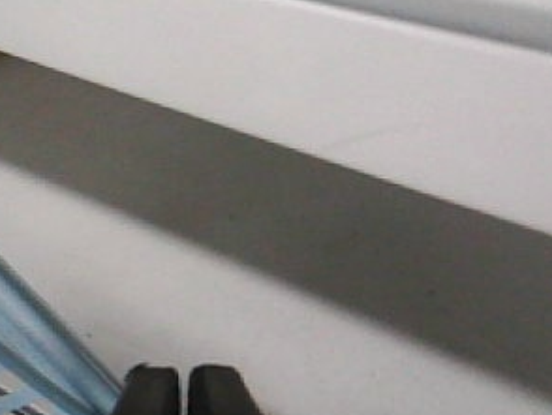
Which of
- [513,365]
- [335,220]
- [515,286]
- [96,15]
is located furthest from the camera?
[335,220]

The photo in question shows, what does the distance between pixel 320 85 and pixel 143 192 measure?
0.426 meters

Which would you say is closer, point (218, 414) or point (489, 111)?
point (218, 414)

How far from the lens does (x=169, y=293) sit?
1.701 feet

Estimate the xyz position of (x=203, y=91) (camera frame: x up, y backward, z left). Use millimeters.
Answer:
(24, -187, 15)

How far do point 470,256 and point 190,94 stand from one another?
0.347 metres

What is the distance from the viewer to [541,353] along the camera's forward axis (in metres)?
0.460

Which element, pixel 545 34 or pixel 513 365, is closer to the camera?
pixel 545 34

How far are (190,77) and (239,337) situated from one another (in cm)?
31.5

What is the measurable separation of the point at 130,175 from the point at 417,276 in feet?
0.670

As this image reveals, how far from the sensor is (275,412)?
1.484 feet

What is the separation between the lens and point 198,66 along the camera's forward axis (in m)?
0.186

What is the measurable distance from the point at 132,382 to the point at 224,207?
0.460 m

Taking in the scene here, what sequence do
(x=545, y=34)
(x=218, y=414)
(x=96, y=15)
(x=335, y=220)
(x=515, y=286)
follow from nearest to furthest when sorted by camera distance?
(x=218, y=414), (x=545, y=34), (x=96, y=15), (x=515, y=286), (x=335, y=220)

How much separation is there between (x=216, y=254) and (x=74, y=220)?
0.336 feet

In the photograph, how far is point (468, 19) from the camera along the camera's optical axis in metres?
0.152

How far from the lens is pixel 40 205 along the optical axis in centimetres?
59.0

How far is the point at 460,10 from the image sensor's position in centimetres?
15.2

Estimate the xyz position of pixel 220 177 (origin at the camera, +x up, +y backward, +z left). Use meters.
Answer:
(0.019, -0.587, 0.035)

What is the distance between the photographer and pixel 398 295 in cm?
49.7

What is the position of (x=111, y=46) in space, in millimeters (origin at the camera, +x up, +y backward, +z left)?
(35, -198, 36)

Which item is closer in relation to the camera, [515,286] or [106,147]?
[515,286]

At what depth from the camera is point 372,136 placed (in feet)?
0.556
